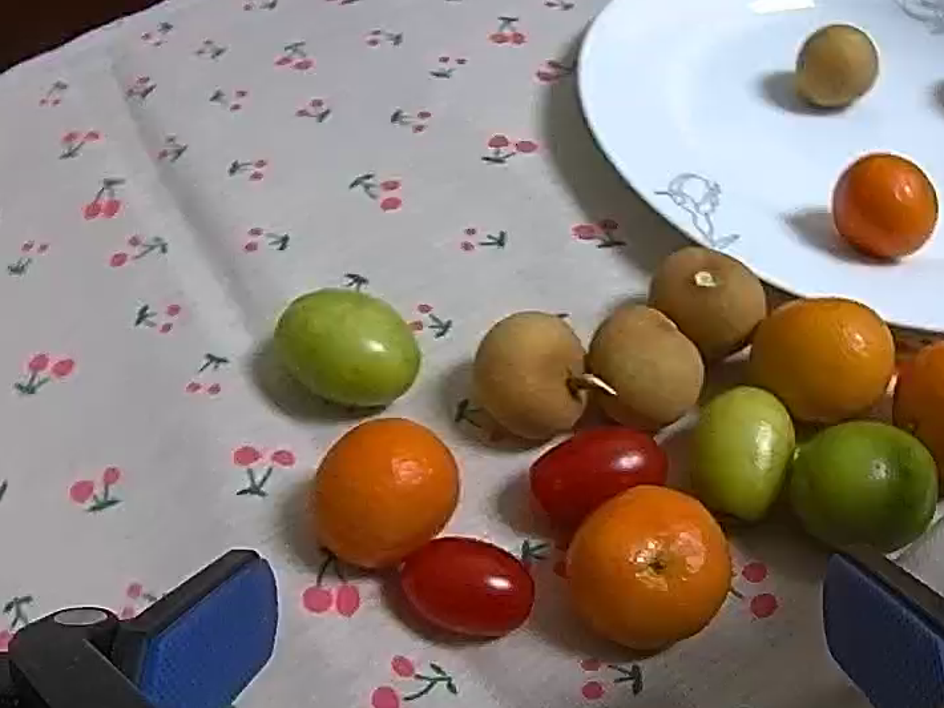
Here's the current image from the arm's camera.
Query: Would panning the wrist camera slightly right bring the orange @ [650, 566] nearer the image centre? Answer in JSON.
Result: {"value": "yes"}
Query: Suppose someone exchanges the positions of the green fruit @ [347, 349] and the orange @ [650, 566]; where would the orange @ [650, 566] sit relative to the green fruit @ [347, 349] in the photo, left or right? Answer in JSON.
Result: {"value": "left"}
Query: Panning which way, right or left, would bring the white plate @ [686, 61] through the centre of the view before it exits? Answer in JSON.
Result: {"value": "right"}
